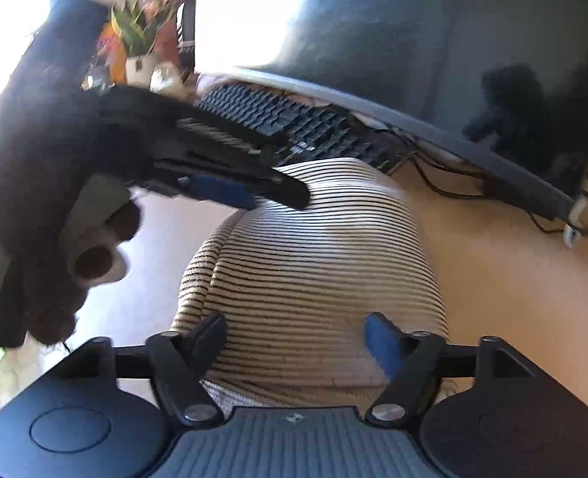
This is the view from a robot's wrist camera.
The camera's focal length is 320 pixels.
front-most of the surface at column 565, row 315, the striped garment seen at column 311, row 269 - The striped garment seen at column 311, row 269
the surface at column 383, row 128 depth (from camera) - 15.7 in
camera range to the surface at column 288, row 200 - 6.3 in
